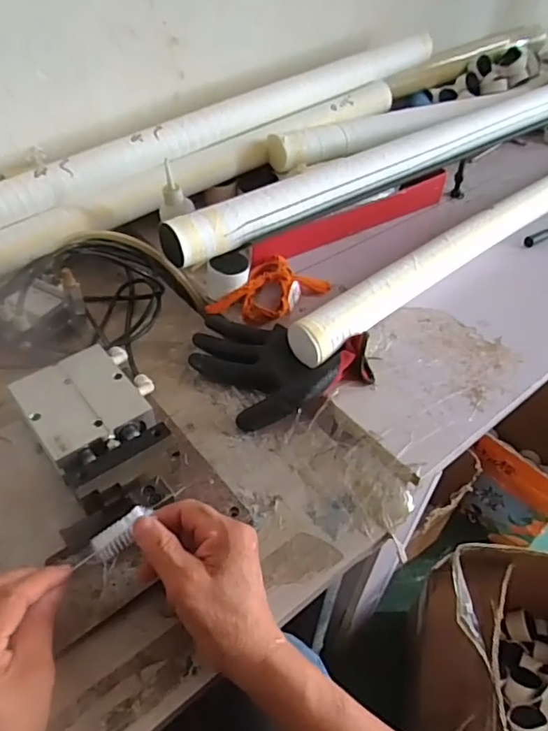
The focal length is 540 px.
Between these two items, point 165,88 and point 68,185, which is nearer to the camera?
point 68,185

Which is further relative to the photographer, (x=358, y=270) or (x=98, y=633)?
(x=358, y=270)

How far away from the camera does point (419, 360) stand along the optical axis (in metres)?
0.61

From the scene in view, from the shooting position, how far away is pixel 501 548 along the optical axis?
0.85 meters

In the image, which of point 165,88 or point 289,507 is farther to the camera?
point 165,88

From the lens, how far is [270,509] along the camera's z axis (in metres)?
0.50

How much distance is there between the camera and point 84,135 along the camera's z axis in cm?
74.1

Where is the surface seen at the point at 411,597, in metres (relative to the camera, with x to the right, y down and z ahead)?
(0.294, 0.497, 1.168)

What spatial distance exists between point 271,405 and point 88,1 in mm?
534

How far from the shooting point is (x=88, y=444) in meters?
0.48

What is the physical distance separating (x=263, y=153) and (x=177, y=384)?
0.38 meters

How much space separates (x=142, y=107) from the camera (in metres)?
0.77

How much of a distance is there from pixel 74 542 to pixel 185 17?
26.94 inches

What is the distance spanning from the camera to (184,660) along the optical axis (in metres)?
0.41

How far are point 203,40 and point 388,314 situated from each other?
48.6 cm

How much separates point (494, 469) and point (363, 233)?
2.027 ft

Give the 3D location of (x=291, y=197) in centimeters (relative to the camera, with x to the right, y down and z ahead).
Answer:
(1.9, -18.9, 61.3)

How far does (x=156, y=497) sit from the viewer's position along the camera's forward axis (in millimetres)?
447

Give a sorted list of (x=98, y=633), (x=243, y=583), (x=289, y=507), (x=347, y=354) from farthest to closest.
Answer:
(x=347, y=354), (x=289, y=507), (x=98, y=633), (x=243, y=583)

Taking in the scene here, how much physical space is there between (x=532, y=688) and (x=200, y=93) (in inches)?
42.88

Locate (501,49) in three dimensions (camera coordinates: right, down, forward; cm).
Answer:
(46.9, -65.1, 112.2)

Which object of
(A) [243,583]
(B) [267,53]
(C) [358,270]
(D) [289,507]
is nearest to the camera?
(A) [243,583]

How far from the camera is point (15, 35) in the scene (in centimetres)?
62.5
